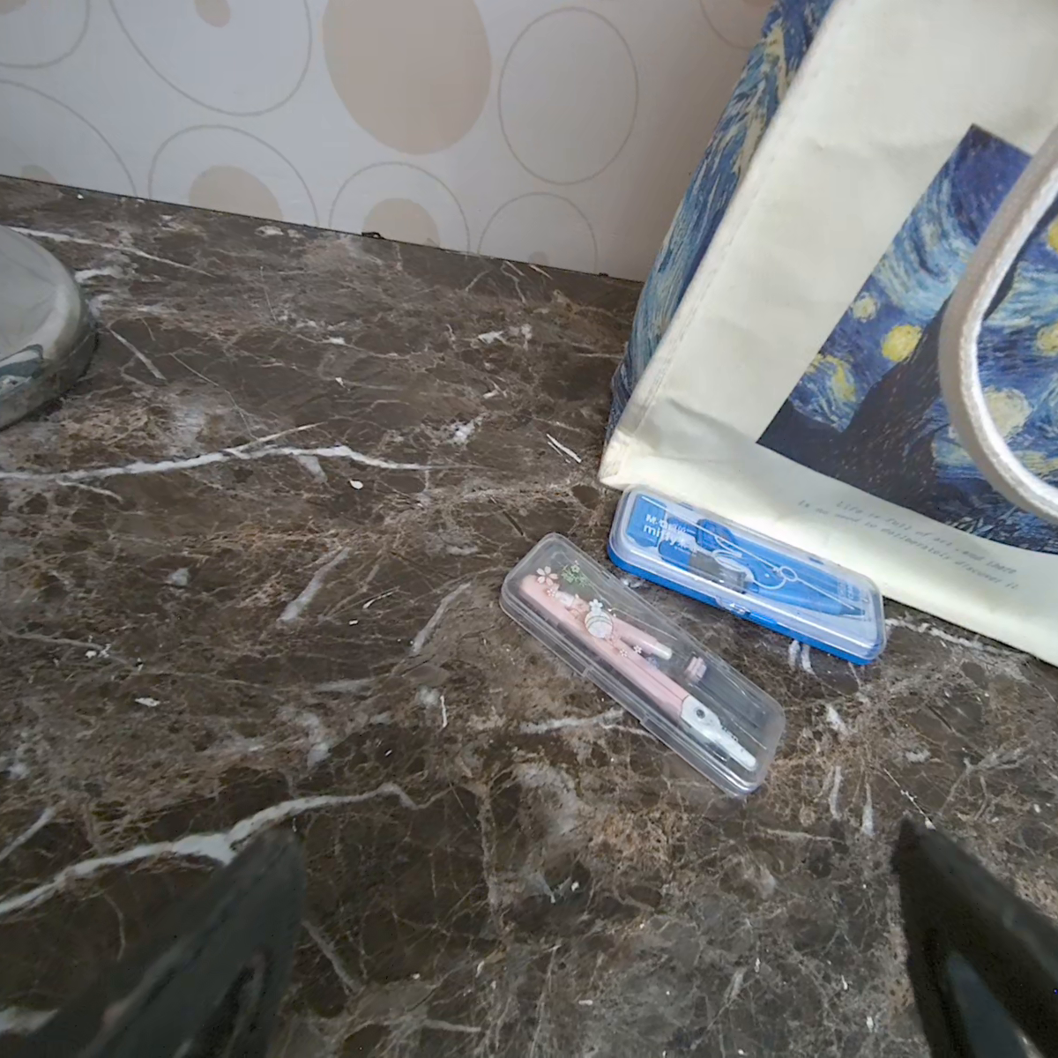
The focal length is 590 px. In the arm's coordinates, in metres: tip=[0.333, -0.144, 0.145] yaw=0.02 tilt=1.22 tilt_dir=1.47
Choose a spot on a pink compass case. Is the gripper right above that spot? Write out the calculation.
Pink compass case: pixel (640, 664)
Spot straight below the gripper: (472, 979)
Gap right in the image: about 0.056 m
Gap up in the image: about 0.107 m
Image right, in the arm's axes = (cos(yaw), sin(yaw)) = (cos(0.02), sin(0.02)) = (1.000, 0.020)
Image up, in the arm's axes = (-sin(yaw), cos(yaw)) = (-0.020, 1.000)
Move = gap right * image right + gap up * image up = 0.056 * (1.000, 0.020) + 0.107 * (-0.020, 1.000) = (0.054, 0.108) m
Goal = tip + move = (0.333, -0.144) + (0.054, 0.108) = (0.387, -0.036) m
Distance to move = sqrt(0.054^2 + 0.108^2) = 0.121 m
Lined up (within 0.02 m)? 0.121 >= 0.02, so no
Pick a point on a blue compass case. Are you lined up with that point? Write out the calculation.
Blue compass case: pixel (747, 586)
Spot straight below the gripper: (472, 979)
Gap right in the image: about 0.120 m
Gap up in the image: about 0.161 m
Image right, in the arm's axes = (cos(yaw), sin(yaw)) = (cos(0.02), sin(0.02)) = (1.000, 0.020)
Image up, in the arm's axes = (-sin(yaw), cos(yaw)) = (-0.020, 1.000)
Move = gap right * image right + gap up * image up = 0.120 * (1.000, 0.020) + 0.161 * (-0.020, 1.000) = (0.117, 0.163) m
Goal = tip + move = (0.333, -0.144) + (0.117, 0.163) = (0.450, 0.019) m
Distance to move = sqrt(0.117^2 + 0.163^2) = 0.201 m
Lined up (within 0.02 m)? 0.201 >= 0.02, so no
